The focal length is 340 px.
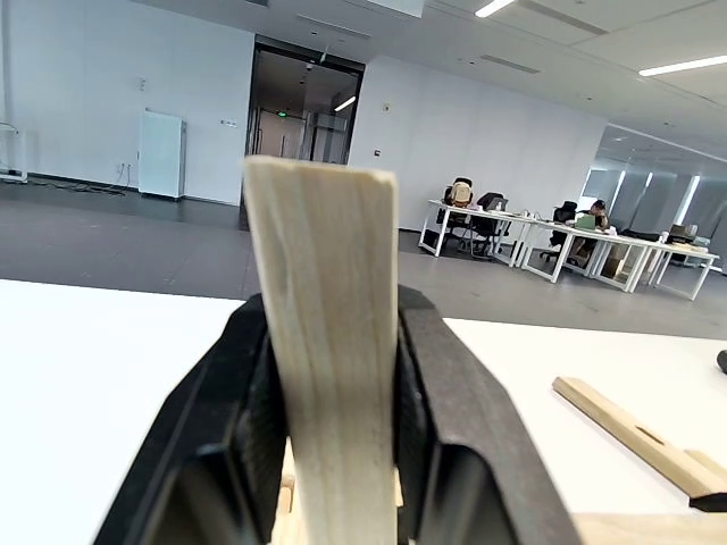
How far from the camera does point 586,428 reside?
360 millimetres

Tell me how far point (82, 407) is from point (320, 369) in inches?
11.47

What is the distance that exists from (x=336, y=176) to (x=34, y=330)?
16.57 inches

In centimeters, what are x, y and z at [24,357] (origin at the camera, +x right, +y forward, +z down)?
(-29.2, 29.6, 6.1)

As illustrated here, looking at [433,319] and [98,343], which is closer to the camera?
[433,319]

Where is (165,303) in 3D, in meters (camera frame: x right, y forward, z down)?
(-0.245, 0.433, 0.020)

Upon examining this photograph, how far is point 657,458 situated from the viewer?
0.320 meters

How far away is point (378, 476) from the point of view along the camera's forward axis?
0.077 m

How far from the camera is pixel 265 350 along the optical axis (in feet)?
0.214

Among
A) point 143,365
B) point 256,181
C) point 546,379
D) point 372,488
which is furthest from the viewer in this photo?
point 546,379

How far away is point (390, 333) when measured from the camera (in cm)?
6.6

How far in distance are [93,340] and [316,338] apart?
14.72 inches

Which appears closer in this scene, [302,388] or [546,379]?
[302,388]

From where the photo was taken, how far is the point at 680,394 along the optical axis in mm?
477

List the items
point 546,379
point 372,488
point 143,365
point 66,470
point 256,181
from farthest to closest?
1. point 546,379
2. point 143,365
3. point 66,470
4. point 372,488
5. point 256,181

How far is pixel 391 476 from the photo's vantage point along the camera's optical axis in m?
0.077

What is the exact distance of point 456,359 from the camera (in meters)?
0.063

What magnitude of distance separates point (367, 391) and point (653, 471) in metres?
0.394

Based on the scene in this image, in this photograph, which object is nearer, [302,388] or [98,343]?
[302,388]

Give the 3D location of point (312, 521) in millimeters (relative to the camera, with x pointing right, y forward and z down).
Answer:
(-12, 83, 56)

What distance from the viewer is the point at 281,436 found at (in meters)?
0.072

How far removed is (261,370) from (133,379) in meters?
0.306

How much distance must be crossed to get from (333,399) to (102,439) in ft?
0.840
